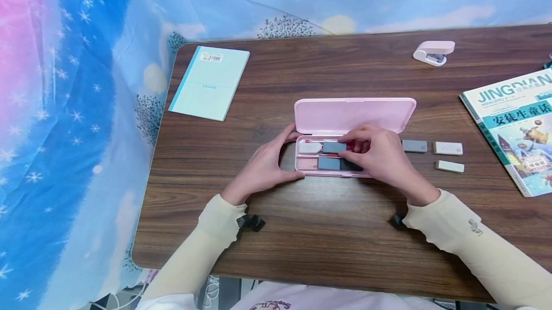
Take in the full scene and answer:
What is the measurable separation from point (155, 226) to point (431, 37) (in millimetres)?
754

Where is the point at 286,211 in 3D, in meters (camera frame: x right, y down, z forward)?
(0.013, 0.122, 0.426)

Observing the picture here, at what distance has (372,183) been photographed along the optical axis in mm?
421

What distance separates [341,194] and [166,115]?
0.443 metres

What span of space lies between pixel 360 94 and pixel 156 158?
48.2 cm

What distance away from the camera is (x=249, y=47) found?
54.4 centimetres

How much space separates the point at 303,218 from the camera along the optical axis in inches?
16.49

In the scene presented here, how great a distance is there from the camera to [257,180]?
0.361 metres

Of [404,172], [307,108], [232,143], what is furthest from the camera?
[232,143]

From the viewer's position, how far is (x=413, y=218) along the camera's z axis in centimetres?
33.1

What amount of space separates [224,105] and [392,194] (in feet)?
1.341

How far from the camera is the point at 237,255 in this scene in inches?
16.37

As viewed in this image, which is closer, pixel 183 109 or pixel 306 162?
pixel 306 162

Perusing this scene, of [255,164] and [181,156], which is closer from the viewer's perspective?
[255,164]

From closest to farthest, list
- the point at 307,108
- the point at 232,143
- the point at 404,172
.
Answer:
the point at 404,172 < the point at 307,108 < the point at 232,143

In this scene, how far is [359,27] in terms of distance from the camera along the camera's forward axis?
1.643 feet

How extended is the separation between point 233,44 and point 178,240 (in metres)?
0.530

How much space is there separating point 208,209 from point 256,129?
212 millimetres

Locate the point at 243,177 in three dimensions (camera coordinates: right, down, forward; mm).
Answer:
(-62, 40, 366)

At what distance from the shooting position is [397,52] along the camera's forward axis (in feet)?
1.592

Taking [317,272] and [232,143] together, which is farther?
[232,143]

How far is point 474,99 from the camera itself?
42.5 centimetres

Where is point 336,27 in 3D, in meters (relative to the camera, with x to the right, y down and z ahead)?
(0.132, -0.335, 0.504)
